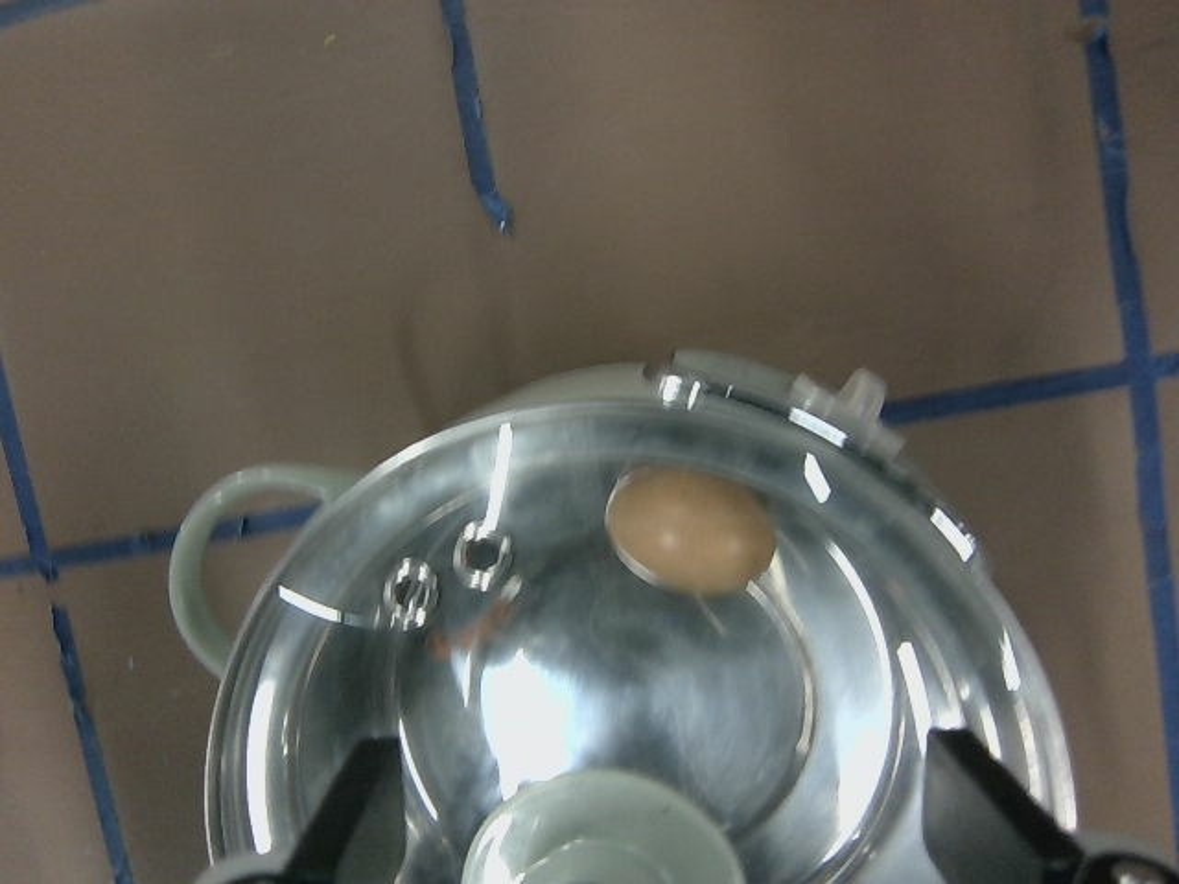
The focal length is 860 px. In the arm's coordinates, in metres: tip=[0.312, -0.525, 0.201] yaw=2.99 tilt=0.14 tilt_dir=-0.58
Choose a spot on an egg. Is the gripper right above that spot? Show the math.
Egg: pixel (689, 529)
Spot straight below the gripper: (678, 589)
Error right in the image: about 0.005 m
Error up in the image: about 0.022 m
Image right, in the arm's axes = (cos(yaw), sin(yaw)) = (cos(2.99), sin(2.99)) = (-0.989, 0.151)
Image up, in the arm's axes = (-sin(yaw), cos(yaw)) = (-0.151, -0.989)
Move = error right * image right + error up * image up = 0.005 * (-0.989, 0.151) + 0.022 * (-0.151, -0.989) = (-0.008, -0.021) m
Goal = tip + move = (0.312, -0.525) + (-0.008, -0.021) = (0.304, -0.546) m
Distance to move = sqrt((-0.008)^2 + (-0.021)^2) = 0.022 m
Lined up (within 0.02 m)? 0.022 >= 0.02, so no
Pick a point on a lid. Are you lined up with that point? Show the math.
Lid: pixel (468, 608)
Spot straight below the gripper: (678, 589)
Error right in the image: about -0.080 m
Error up in the image: about -0.013 m
Image right, in the arm's axes = (cos(yaw), sin(yaw)) = (cos(2.99), sin(2.99)) = (-0.989, 0.151)
Image up, in the arm's axes = (-sin(yaw), cos(yaw)) = (-0.151, -0.989)
Move = error right * image right + error up * image up = -0.080 * (-0.989, 0.151) + (-0.013) * (-0.151, -0.989) = (0.081, 0.001) m
Goal = tip + move = (0.312, -0.525) + (0.081, 0.001) = (0.393, -0.524) m
Distance to move = sqrt(0.081^2 + 0.001^2) = 0.081 m
Lined up (within 0.02 m)? 0.081 >= 0.02, so no
